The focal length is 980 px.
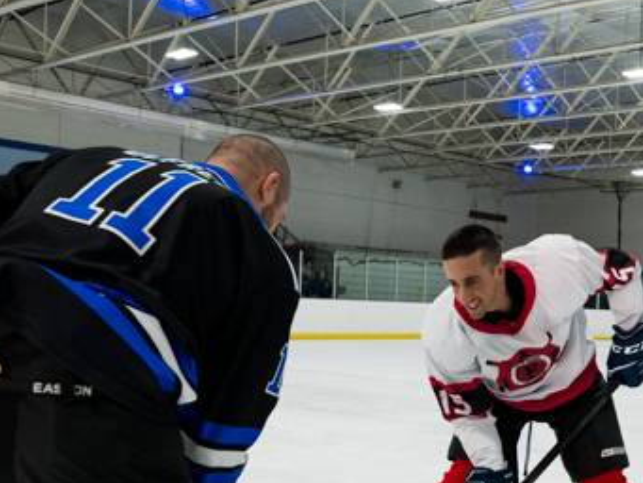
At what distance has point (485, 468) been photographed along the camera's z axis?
220cm

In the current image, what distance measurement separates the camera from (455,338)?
235cm

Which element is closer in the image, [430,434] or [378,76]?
[430,434]

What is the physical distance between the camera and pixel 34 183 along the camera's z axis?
144cm

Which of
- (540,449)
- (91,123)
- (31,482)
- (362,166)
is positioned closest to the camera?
(31,482)

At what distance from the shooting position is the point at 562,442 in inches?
92.9

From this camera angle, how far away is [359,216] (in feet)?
69.7

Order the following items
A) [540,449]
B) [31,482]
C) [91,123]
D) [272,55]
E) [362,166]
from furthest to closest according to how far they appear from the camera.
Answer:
[362,166] > [91,123] > [272,55] > [540,449] > [31,482]

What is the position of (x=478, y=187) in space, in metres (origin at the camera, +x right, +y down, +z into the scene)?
(3.86, -1.32, 23.91)

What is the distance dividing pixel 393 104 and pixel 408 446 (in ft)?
32.1

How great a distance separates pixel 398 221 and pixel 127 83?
7892 millimetres

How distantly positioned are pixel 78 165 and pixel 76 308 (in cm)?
28

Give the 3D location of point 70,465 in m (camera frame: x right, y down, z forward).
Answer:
(-0.28, 0.26, 1.14)

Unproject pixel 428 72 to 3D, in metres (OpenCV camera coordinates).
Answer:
(1.38, -2.12, 12.50)

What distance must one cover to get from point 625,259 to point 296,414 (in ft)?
11.6

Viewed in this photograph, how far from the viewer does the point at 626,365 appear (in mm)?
2406

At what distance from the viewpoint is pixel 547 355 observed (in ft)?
7.77

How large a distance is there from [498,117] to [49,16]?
7997 mm

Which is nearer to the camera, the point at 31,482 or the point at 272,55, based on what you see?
the point at 31,482

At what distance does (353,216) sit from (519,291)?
18822mm

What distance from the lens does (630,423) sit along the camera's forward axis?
5.63 meters

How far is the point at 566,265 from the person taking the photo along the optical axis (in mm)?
2456

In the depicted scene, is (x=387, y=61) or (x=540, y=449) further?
(x=387, y=61)
